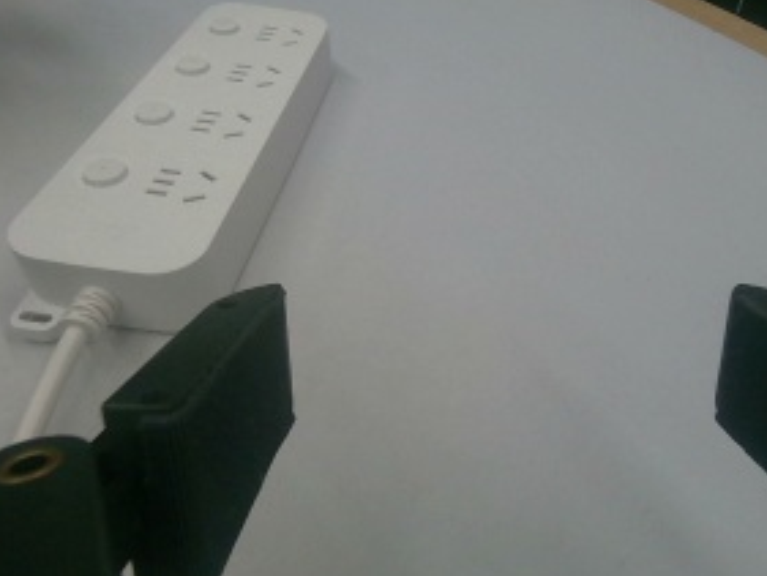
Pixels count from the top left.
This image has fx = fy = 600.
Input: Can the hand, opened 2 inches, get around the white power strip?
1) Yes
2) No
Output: 2)
